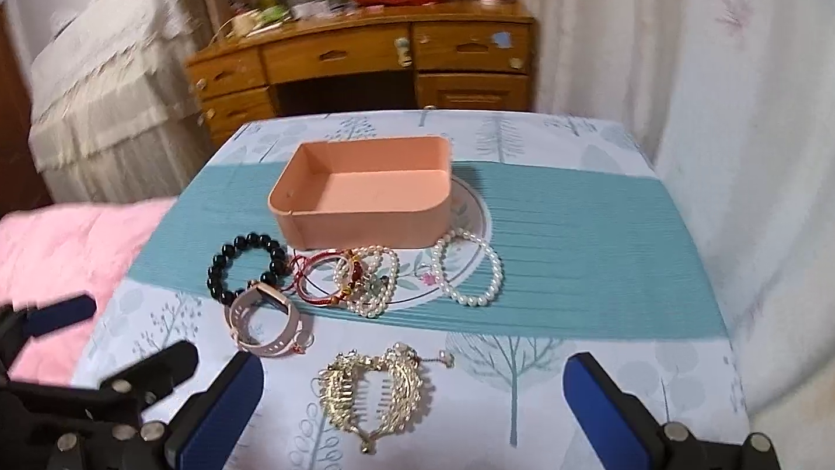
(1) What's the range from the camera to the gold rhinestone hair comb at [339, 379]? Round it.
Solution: Approximately 24 cm
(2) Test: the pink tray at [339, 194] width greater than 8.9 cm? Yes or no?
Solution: Yes
